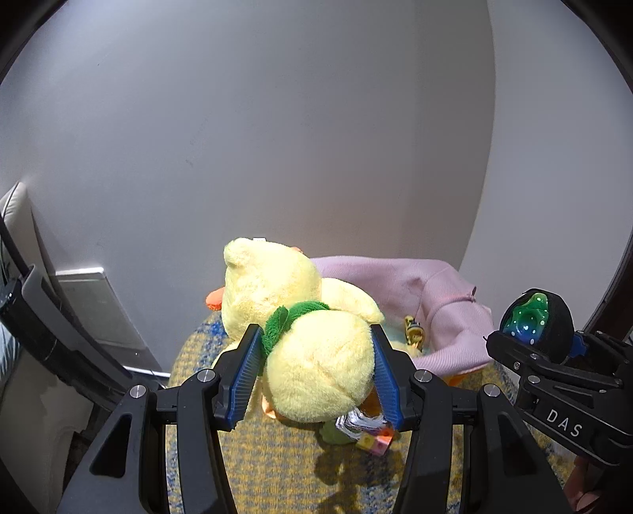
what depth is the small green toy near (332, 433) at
24.8 cm

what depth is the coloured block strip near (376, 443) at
23.8 cm

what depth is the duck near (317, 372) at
9.5 cm

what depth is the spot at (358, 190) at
41.9 cm

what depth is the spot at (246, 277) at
12.1 cm

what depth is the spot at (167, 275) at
46.3 cm

